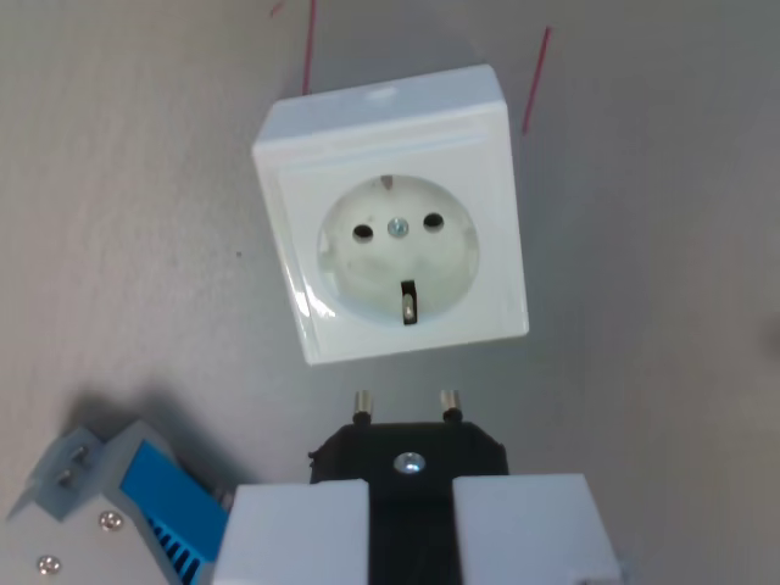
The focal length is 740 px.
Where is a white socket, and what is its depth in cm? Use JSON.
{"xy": [388, 177], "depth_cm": 17.5}
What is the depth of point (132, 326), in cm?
24.9
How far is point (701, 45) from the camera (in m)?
0.208
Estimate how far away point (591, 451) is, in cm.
26.9
